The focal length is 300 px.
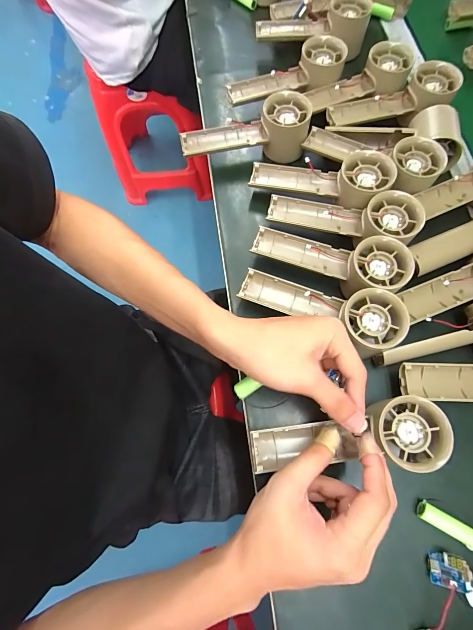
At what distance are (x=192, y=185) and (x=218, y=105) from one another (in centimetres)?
83.0

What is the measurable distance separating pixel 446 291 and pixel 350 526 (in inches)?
9.56

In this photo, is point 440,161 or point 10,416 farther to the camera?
point 440,161

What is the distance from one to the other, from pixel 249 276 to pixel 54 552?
31.7cm

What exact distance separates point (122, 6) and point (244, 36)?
40.4 centimetres

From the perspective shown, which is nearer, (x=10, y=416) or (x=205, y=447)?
(x=10, y=416)

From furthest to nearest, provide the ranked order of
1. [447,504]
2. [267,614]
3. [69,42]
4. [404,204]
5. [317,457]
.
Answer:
[69,42] → [267,614] → [404,204] → [447,504] → [317,457]

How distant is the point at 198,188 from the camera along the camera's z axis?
1246mm

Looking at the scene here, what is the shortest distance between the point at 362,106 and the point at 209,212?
3.394 feet

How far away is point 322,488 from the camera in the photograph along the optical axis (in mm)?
233

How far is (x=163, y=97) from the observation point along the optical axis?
903 millimetres

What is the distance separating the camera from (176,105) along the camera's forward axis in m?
0.919

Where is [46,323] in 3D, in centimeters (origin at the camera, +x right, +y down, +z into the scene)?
(-15.6, 0.8, 25.7)

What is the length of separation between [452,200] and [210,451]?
1.511ft

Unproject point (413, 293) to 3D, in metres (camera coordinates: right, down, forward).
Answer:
(0.180, -0.022, 0.299)

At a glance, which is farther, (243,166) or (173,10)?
(173,10)

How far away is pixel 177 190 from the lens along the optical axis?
4.497 ft

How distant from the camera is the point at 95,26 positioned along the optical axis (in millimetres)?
730

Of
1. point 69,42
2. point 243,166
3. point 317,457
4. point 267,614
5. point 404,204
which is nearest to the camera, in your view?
point 317,457

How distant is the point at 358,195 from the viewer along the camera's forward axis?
315 mm

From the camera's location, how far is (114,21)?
716 millimetres

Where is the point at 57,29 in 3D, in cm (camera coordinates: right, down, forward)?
(-109.3, -175.7, 196.2)

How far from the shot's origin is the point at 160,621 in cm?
21.8
